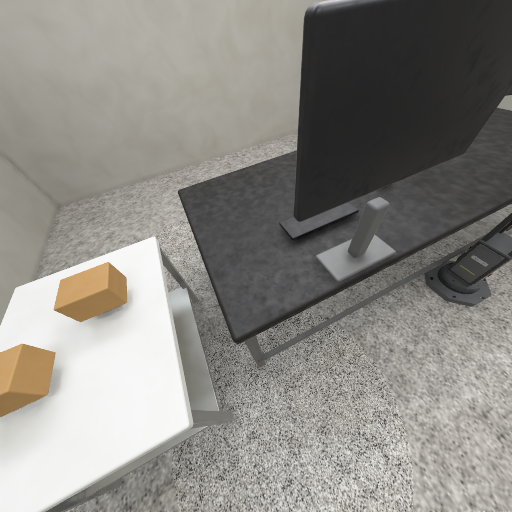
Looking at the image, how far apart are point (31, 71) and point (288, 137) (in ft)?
10.571

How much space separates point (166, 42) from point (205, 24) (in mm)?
493

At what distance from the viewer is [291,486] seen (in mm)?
976

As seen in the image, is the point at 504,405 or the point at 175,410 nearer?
the point at 175,410

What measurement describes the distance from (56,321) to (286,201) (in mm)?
1214

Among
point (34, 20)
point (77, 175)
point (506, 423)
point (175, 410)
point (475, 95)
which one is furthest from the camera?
point (77, 175)

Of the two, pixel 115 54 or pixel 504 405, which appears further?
pixel 115 54

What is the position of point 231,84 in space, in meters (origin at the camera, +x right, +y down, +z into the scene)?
(-0.338, -2.365, 2.721)

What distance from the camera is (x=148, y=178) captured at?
309.0 centimetres

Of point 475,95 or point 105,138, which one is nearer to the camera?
point 475,95

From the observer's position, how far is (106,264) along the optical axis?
778mm

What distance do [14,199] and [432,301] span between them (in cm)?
416.4

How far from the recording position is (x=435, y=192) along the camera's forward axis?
3.421ft

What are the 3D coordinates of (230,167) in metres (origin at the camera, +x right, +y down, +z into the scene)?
(-0.394, -1.368, 3.050)

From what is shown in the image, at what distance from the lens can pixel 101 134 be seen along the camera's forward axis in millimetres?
2513

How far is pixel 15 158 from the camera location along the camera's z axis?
92.12 inches

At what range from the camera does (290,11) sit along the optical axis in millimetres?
2469

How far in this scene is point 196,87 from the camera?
2.588m

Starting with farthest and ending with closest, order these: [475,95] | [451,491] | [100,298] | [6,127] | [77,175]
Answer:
1. [77,175]
2. [6,127]
3. [451,491]
4. [100,298]
5. [475,95]

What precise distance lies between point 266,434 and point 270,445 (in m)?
0.049

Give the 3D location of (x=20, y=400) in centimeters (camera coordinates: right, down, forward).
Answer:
(-68.8, 42.2, 57.6)

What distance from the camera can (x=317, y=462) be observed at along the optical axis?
1.017 metres

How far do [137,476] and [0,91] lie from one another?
11.637 feet
